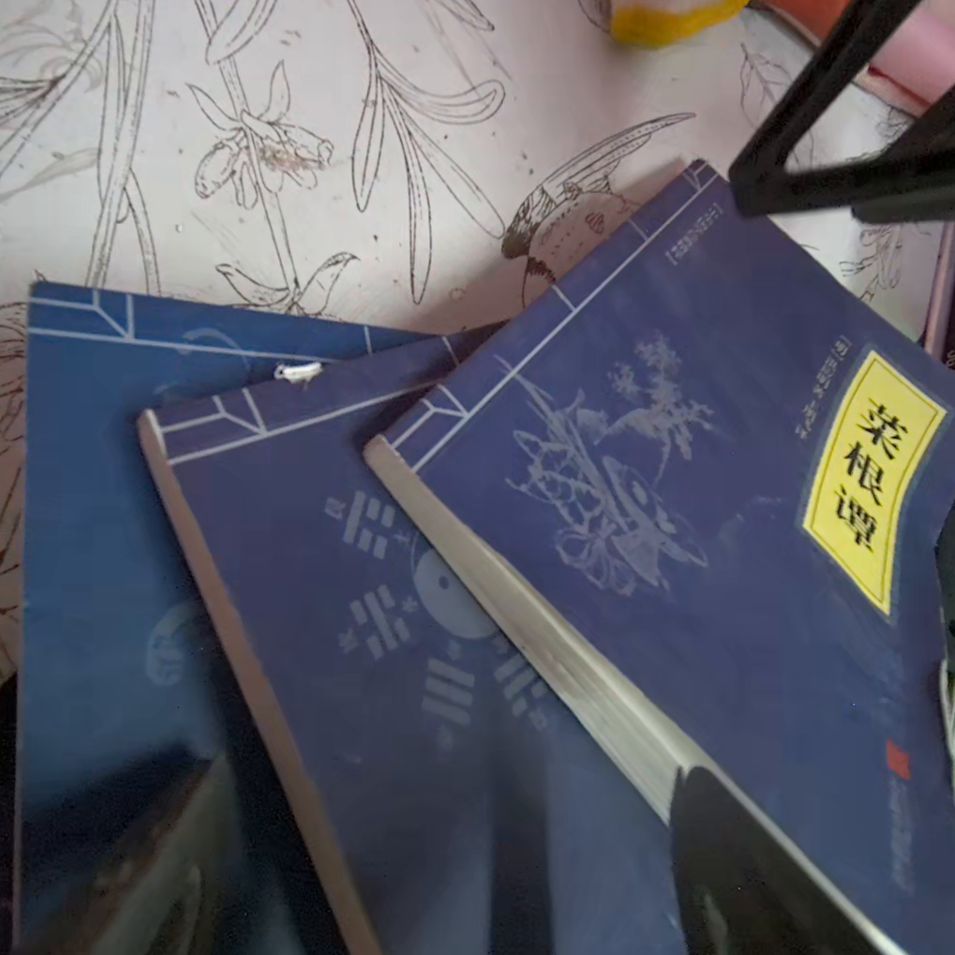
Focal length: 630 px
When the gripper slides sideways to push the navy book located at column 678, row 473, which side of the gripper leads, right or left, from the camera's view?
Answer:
right
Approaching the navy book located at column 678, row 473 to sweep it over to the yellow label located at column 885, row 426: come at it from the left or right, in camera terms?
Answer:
left
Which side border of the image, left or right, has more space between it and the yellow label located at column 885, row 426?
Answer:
left
